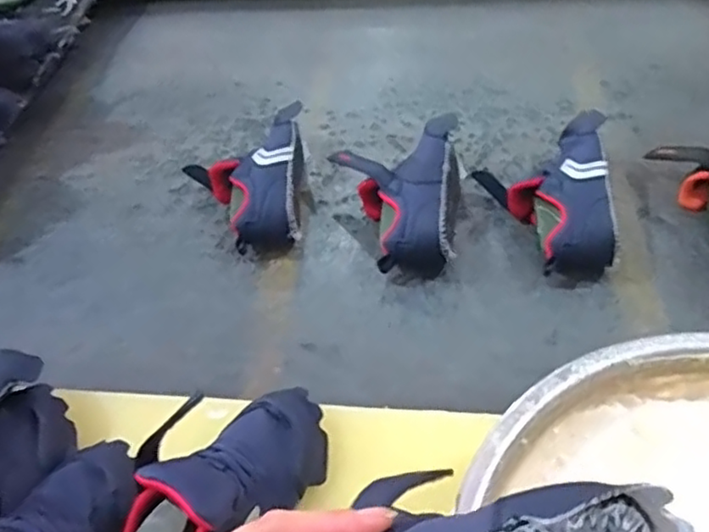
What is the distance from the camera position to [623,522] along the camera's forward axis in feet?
0.79

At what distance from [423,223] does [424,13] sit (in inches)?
20.51

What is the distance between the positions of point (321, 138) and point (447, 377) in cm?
38.0

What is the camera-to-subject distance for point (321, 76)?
0.91 meters

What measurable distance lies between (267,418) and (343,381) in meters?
0.12

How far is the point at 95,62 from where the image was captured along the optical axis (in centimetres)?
96.6

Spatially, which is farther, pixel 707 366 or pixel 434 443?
pixel 434 443

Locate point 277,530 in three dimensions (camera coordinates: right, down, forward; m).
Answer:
(-0.030, 0.104, 0.255)

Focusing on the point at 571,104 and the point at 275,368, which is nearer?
the point at 275,368

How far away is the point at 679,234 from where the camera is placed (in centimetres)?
66.4

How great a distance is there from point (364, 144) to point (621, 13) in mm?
485

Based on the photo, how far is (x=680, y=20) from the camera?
0.94 m

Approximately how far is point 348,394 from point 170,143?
0.43 m

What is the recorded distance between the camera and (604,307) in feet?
2.00

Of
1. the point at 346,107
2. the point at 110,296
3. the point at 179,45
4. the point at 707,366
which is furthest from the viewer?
the point at 179,45

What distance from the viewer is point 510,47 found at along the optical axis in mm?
935

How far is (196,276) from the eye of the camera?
67.6 centimetres

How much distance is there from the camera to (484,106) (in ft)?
2.74

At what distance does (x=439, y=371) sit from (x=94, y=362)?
32.5cm

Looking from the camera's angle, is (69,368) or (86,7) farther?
(86,7)

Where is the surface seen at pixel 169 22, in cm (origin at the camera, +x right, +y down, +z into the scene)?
(-29.5, -38.8, 103.3)

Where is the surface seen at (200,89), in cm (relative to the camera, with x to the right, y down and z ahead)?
(-21.0, -24.1, 88.4)

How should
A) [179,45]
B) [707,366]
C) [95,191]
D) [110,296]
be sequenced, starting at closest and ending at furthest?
[707,366], [110,296], [95,191], [179,45]
